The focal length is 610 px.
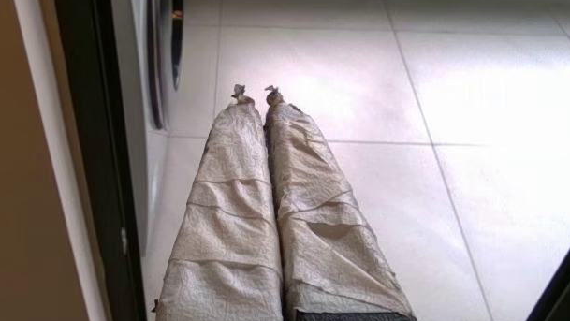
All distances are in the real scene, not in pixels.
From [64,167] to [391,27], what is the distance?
1628 mm

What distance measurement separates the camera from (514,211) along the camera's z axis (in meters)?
1.589

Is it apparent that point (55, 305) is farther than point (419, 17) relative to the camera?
No

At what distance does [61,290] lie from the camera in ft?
2.539

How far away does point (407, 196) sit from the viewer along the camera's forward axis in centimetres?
158.9

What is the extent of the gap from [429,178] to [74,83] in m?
1.157

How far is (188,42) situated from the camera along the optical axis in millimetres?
1988

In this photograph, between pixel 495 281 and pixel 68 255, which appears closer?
pixel 68 255

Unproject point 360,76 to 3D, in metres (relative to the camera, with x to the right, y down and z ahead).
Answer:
(0.227, -0.262, 1.929)

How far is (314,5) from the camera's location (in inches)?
85.36

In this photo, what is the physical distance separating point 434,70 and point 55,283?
1.495 m

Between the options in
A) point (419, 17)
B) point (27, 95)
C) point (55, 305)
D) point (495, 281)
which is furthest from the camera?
point (419, 17)

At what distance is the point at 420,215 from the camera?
1.548 m

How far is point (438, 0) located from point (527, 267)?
3.719 feet

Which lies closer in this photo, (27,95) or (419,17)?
(27,95)

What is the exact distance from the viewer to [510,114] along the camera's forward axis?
6.109 feet

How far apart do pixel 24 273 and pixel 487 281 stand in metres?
1.042

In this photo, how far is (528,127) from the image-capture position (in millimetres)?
1825

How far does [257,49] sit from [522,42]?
880 millimetres

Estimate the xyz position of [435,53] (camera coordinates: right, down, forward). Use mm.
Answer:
(477, -346, 2035)

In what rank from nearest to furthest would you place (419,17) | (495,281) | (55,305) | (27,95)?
(27,95), (55,305), (495,281), (419,17)

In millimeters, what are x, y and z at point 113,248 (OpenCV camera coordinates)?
(-246, 126, 850)

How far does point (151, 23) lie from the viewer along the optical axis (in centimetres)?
111.2
